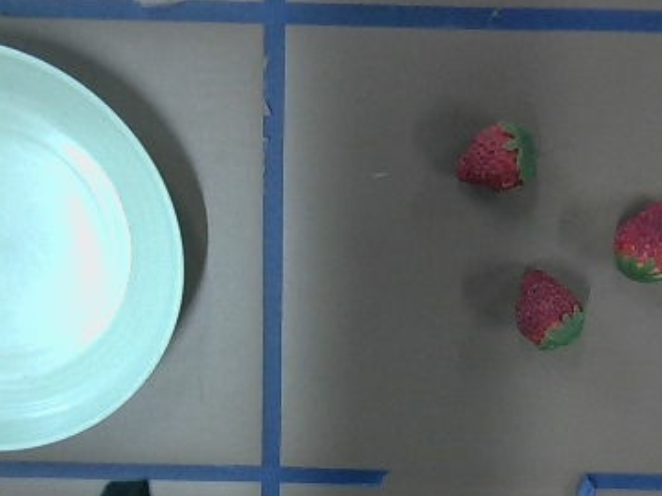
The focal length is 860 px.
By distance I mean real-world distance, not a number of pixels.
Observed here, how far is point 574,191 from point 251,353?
178mm

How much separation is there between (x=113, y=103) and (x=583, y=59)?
0.216m

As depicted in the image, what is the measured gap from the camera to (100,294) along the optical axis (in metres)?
0.421

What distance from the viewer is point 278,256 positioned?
0.421 meters

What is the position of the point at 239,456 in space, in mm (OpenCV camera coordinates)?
(-48, 110, 450)

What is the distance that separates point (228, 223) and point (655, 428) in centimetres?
24.5

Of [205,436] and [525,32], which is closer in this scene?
[525,32]

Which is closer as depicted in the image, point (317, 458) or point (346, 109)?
point (346, 109)

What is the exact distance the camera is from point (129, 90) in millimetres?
401

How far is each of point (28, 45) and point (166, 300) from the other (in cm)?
13.1

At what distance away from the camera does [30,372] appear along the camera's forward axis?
1.409 ft

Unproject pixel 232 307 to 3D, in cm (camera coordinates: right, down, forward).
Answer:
(-4.9, 3.0, 42.8)

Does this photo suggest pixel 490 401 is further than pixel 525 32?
Yes

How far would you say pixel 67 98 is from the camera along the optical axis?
388 mm

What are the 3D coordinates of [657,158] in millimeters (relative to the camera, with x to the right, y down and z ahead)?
(154, -42, 406)

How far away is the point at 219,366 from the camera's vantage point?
43.6 cm

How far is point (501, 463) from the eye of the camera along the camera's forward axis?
44.9 cm

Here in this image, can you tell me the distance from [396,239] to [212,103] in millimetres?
108

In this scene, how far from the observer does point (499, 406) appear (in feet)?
1.447

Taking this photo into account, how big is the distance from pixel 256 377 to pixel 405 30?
7.26 inches

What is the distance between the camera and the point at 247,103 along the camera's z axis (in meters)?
0.401
